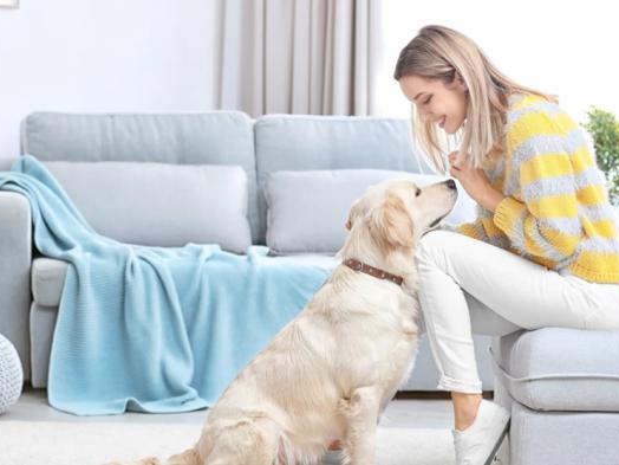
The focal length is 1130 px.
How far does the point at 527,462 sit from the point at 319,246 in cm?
191

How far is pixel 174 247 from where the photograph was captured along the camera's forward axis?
4.13m

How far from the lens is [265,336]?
362cm

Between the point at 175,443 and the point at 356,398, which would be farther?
the point at 175,443

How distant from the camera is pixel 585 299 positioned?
2.39m

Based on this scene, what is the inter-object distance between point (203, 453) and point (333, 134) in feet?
7.89

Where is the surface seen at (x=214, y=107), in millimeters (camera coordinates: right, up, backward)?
(-452, 596, -5384)

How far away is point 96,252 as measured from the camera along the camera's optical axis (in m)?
3.71

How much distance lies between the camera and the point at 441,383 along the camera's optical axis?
238cm

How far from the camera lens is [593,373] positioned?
7.61 feet

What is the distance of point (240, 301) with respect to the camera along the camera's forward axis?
11.9 ft

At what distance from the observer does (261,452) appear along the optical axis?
2.22 meters

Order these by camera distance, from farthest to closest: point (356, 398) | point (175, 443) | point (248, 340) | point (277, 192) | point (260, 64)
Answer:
1. point (260, 64)
2. point (277, 192)
3. point (248, 340)
4. point (175, 443)
5. point (356, 398)

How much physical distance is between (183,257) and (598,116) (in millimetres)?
1848

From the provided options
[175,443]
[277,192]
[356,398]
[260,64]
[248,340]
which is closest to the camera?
[356,398]

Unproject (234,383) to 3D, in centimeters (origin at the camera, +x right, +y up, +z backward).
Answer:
(-16, -31, -234)

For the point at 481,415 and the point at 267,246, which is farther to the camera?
the point at 267,246

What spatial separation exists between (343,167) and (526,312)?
215 cm

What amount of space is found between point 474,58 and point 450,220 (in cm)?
172

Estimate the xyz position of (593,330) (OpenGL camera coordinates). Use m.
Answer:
(0.60, -0.21, -2.41)

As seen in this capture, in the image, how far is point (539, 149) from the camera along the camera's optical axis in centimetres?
235

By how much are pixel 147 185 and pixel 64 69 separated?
3.42ft

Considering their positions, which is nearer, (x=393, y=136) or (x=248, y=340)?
(x=248, y=340)
